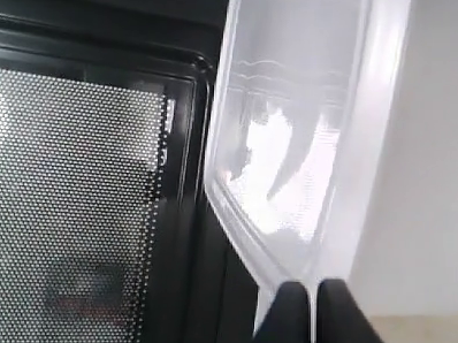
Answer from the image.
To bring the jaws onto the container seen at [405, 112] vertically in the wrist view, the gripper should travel 0.03 m up.
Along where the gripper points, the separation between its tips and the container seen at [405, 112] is 0.04 m.
